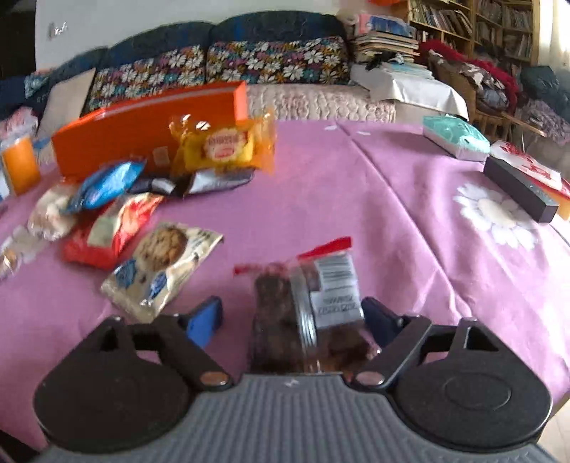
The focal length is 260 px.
the spot at pixel (x=383, y=20) camera distance: 107.5 cm
farther one between the spot at pixel (x=324, y=189) and the spot at pixel (x=330, y=31): the spot at pixel (x=330, y=31)
the spot at pixel (x=409, y=57) depth from viewpoint: 102.9 cm
farther from viewpoint the spot at pixel (x=304, y=145) vs the spot at pixel (x=481, y=192): the spot at pixel (x=304, y=145)
